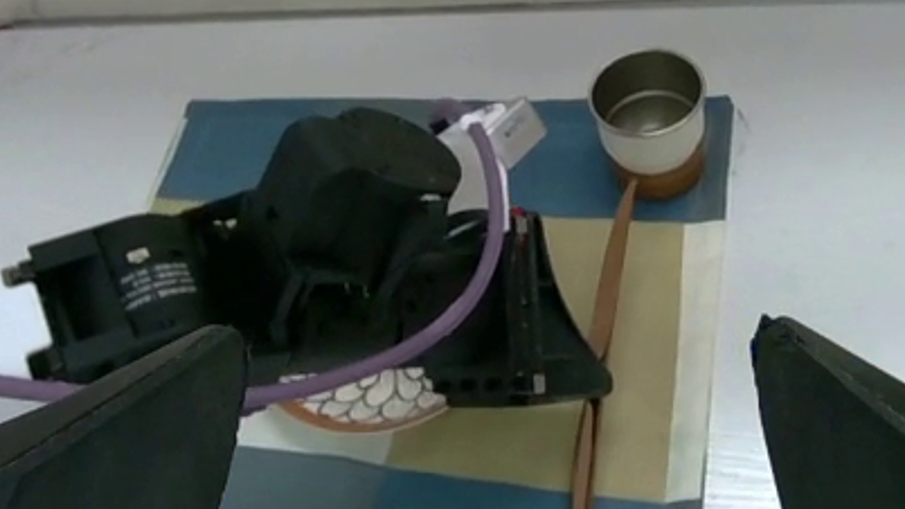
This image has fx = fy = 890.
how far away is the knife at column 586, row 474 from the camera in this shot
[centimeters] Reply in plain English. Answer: About 52.6 cm from the camera.
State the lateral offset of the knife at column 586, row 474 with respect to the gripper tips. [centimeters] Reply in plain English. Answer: Around 4.0 cm right.
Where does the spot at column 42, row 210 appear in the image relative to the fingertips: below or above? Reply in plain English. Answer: In the image, the spot at column 42, row 210 is above the fingertips.
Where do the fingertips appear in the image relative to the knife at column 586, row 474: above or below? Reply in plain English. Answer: In the image, the fingertips are above the knife at column 586, row 474.
